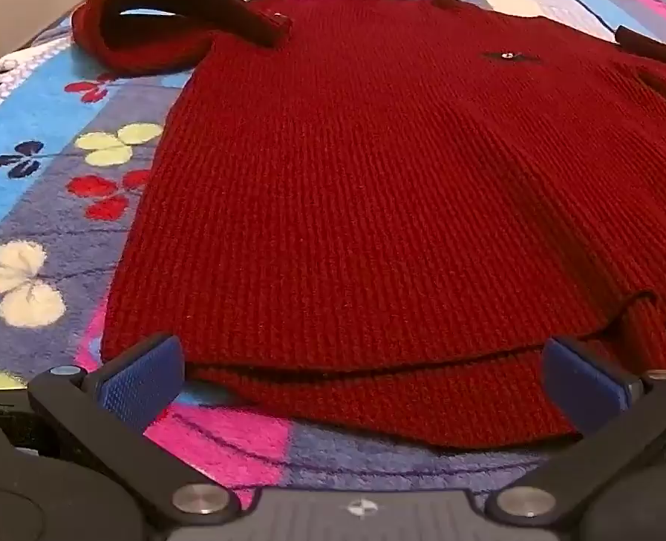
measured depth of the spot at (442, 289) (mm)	291
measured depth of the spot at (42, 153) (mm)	380
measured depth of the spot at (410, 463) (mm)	226
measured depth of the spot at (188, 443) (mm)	227
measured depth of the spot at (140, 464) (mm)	70
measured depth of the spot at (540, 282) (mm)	291
